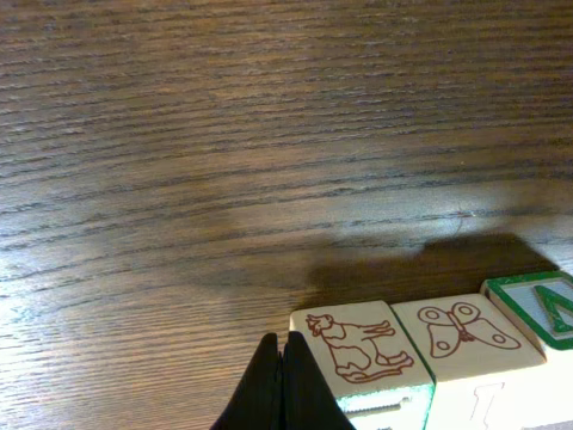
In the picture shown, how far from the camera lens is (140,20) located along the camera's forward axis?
0.243ft

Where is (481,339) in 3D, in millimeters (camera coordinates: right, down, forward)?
(52, 33, 103)

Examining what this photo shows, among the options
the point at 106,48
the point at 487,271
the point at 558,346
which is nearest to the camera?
the point at 106,48

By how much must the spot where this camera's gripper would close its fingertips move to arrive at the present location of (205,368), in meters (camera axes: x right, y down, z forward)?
(-0.024, 0.013, 0.024)

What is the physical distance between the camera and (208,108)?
84mm

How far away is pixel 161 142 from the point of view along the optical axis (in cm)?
8.5

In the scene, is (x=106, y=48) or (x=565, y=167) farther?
(x=565, y=167)

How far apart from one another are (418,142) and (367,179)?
0.015m

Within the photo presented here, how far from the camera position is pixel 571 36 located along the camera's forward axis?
0.090 metres

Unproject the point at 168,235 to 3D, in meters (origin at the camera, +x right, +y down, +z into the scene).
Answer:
(-0.029, 0.005, 0.096)

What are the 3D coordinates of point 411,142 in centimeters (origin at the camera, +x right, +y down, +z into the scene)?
(3.1, -1.8, 9.6)

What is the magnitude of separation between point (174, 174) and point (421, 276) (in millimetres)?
77

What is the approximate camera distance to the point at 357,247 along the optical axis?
108 millimetres

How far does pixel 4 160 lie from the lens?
0.081 metres

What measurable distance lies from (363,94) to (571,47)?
0.171 ft

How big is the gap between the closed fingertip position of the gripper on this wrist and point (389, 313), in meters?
0.035

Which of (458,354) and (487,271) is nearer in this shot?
(458,354)

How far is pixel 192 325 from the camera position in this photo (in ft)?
0.362

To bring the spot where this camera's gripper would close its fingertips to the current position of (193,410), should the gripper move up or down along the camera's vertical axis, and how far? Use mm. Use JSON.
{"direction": "down", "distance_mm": 30}

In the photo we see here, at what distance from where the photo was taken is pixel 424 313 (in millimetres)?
111

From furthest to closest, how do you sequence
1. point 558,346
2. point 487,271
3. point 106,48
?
1. point 487,271
2. point 558,346
3. point 106,48

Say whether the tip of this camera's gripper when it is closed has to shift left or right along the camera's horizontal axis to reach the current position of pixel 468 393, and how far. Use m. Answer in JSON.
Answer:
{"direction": "right", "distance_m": 0.046}

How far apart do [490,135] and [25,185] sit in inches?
4.38

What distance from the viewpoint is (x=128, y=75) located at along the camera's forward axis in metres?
0.078

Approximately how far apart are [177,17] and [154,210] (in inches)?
1.67

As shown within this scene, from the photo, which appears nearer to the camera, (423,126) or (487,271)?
(423,126)
